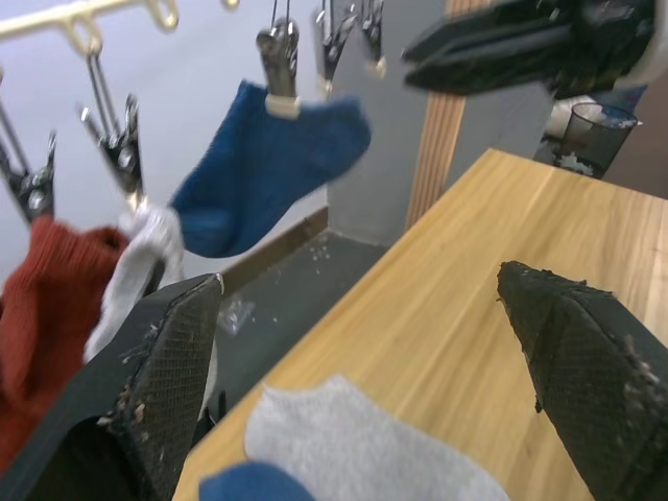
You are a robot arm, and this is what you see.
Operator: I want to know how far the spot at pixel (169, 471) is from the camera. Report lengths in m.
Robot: 0.068 meters
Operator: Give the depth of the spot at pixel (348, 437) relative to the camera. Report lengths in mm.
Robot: 291 millimeters
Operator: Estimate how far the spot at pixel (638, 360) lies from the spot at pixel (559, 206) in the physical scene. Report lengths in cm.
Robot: 52.7 centimeters
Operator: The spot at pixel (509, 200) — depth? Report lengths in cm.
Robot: 53.0 centimeters
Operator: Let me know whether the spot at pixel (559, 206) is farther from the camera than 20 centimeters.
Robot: yes
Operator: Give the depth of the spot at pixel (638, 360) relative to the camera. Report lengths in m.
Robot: 0.062 meters
